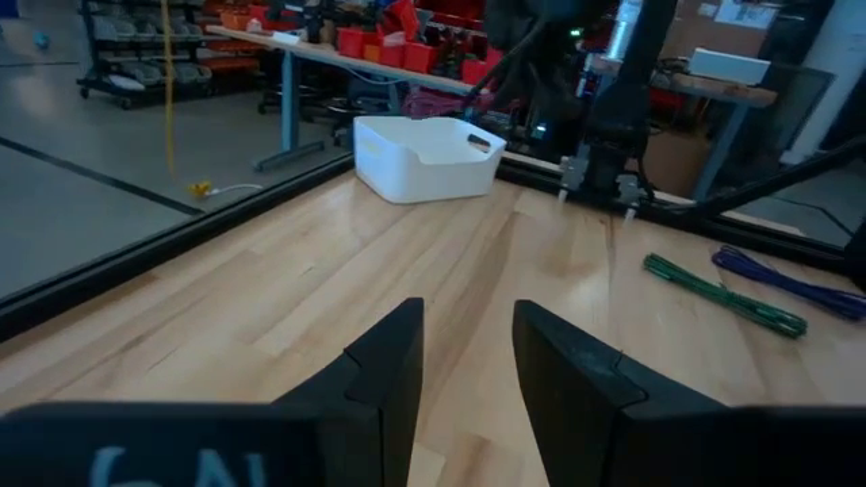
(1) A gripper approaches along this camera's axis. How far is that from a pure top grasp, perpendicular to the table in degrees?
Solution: 62
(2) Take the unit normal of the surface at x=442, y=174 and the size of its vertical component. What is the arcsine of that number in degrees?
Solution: 2
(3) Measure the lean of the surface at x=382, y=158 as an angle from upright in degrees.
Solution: 3
